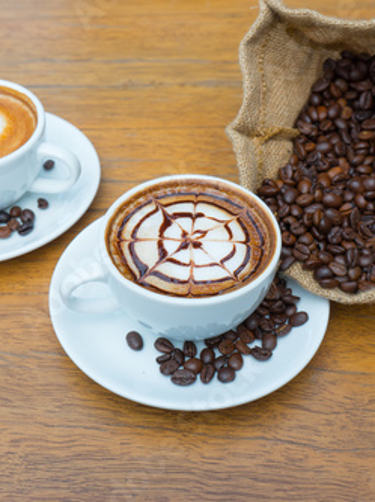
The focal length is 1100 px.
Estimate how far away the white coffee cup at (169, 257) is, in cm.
55.4
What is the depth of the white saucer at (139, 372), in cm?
56.3
